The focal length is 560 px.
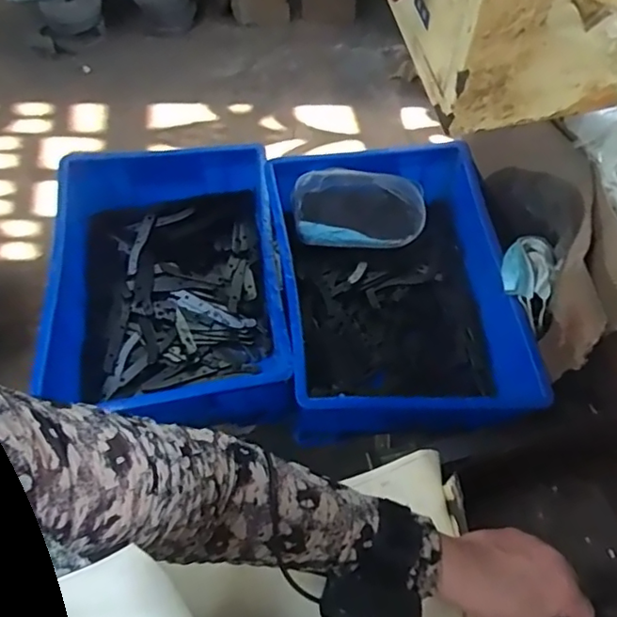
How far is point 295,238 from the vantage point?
33.80 inches

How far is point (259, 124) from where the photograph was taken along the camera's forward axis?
1.886 m

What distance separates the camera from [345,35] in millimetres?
1994

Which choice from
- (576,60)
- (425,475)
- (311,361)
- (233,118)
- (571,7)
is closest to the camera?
(571,7)

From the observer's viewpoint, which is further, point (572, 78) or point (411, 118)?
point (411, 118)

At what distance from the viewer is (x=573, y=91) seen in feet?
1.542

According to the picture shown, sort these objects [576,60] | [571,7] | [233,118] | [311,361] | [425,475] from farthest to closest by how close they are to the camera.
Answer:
[233,118] > [311,361] > [425,475] > [576,60] > [571,7]

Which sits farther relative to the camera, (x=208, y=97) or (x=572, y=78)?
(x=208, y=97)

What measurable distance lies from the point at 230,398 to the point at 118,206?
16.22 inches

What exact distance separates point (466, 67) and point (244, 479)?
34.6cm

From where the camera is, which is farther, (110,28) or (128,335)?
(110,28)

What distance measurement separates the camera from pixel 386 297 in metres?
0.834

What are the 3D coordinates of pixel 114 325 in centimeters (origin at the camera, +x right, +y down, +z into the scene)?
(-27.6, 2.5, 79.9)

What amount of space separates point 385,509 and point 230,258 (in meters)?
0.514

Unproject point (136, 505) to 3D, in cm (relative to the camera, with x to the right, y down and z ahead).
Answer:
(-9.8, 11.2, 32.0)

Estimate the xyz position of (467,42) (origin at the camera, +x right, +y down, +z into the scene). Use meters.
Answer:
(0.116, -0.193, 0.409)

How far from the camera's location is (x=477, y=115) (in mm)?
471

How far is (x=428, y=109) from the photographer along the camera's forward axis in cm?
192.1

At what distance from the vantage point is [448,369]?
2.576 ft

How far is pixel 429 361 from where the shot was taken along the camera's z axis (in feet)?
2.568

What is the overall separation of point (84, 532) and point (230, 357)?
0.510 m

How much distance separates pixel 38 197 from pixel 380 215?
4.217 ft

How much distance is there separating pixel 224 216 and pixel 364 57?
53.63 inches
